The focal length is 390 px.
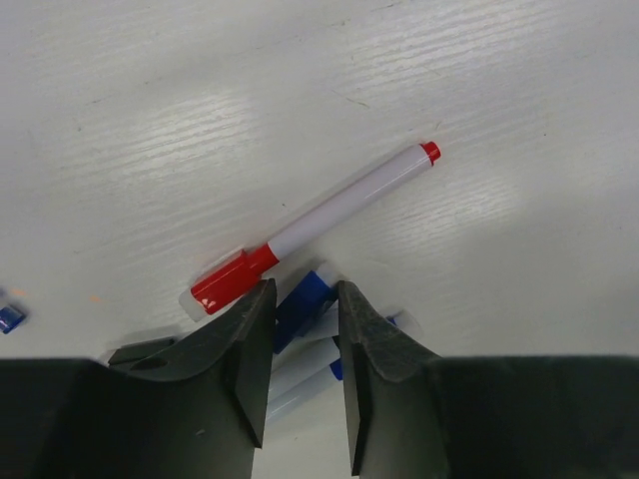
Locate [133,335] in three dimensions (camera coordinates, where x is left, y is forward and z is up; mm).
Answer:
(77, 159, -37)

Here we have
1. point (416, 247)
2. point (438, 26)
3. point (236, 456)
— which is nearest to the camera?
point (236, 456)

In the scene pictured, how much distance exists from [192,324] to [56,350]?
0.187 ft

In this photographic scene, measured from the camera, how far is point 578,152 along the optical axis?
150 millimetres

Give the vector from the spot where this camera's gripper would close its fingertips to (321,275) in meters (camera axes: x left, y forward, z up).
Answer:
(-0.006, 0.003, 0.004)

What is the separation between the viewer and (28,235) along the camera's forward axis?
14.4 centimetres

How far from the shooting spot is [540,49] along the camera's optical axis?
138 mm

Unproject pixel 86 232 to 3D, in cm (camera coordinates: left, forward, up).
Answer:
(8.9, 14.6, 0.5)

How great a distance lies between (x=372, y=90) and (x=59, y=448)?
134 mm

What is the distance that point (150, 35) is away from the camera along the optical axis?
5.06 inches

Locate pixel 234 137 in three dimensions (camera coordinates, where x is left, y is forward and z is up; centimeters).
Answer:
(3.2, 14.0, 3.9)

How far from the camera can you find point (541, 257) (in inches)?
6.38

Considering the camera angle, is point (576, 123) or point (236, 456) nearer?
point (236, 456)

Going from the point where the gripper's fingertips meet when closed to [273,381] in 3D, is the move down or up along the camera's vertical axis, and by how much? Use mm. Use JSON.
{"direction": "down", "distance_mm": 41}

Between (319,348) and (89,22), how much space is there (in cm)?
14.1

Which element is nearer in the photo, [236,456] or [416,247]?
[236,456]

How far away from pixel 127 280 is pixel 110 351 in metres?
0.03

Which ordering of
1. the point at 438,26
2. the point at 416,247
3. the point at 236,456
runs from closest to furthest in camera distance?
the point at 236,456 < the point at 438,26 < the point at 416,247

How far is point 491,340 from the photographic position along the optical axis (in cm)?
17.2

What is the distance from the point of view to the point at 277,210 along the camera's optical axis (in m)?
0.15

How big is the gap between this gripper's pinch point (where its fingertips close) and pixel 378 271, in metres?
0.03

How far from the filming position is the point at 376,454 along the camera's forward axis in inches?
2.71

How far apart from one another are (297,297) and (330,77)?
8.0 centimetres

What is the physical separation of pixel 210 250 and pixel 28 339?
0.08 metres

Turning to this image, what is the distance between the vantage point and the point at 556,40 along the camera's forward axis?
13.8cm

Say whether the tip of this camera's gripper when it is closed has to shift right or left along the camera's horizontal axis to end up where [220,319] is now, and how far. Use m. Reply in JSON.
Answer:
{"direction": "left", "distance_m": 0.021}

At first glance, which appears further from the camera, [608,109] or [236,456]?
[608,109]
